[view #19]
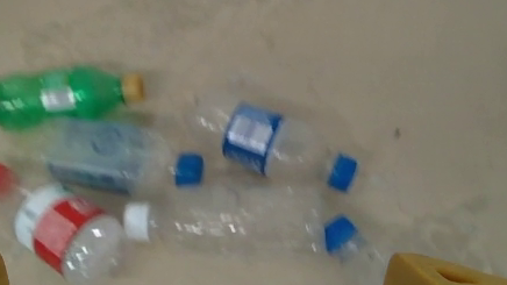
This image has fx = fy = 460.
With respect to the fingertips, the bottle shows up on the left side of the frame.
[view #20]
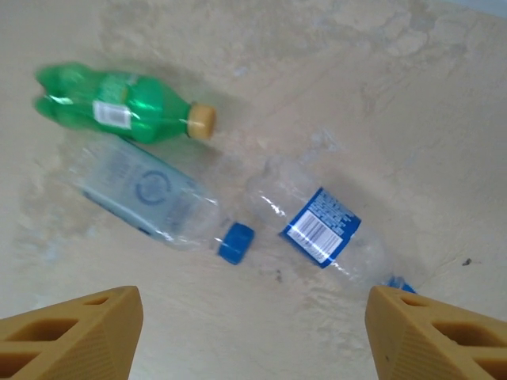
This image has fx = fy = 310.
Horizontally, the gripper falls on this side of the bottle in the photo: right
